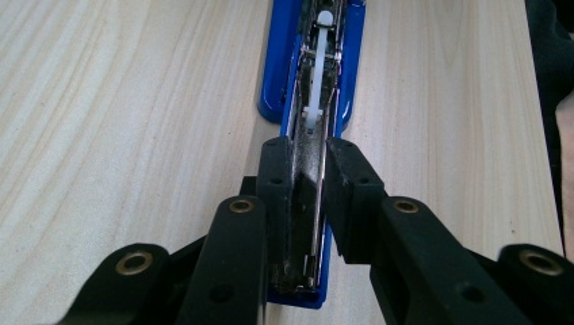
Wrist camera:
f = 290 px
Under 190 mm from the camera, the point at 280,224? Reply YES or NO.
YES

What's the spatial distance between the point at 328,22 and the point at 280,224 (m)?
0.105 m

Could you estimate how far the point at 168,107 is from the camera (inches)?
5.9 in

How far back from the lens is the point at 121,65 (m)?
0.153 m

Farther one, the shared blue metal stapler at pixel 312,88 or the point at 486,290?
the shared blue metal stapler at pixel 312,88

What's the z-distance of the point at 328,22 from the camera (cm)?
14.0 cm

